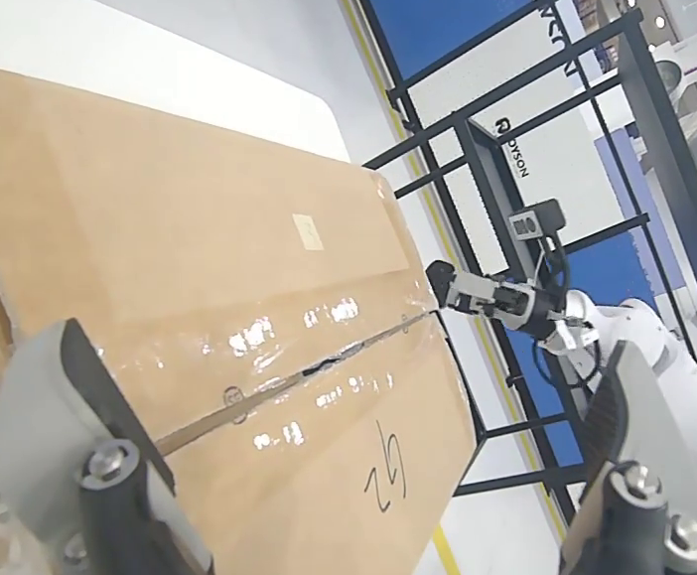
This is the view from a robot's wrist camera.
Along the viewing direction, how far away is the spot at pixel (x=385, y=78), in millimetres?
About 3380 millimeters
please estimate depth for the spot at pixel (x=123, y=318)
Measure in millimetres.
About 148 millimeters
At what distance from the camera does the spot at pixel (x=31, y=284) appear, in millimetres?
About 128 millimeters
The spot at pixel (x=107, y=208): more than 370 millimeters from the lens or not? (Y/N)
N
Out of the spot at pixel (x=402, y=49) and the spot at pixel (x=148, y=128), which one is the farther away?
The spot at pixel (x=402, y=49)
